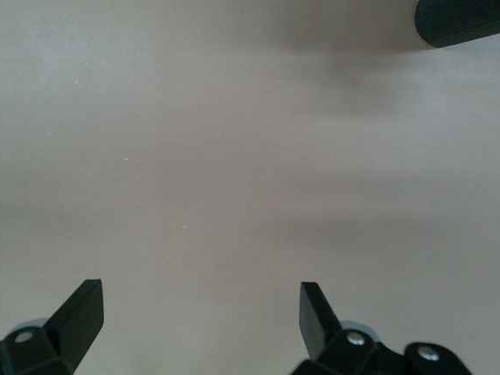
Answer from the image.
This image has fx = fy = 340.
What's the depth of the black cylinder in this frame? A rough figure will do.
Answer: 399 millimeters
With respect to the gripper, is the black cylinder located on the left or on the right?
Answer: Right
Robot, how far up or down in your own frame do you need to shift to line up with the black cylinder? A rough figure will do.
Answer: Up by 219 millimeters
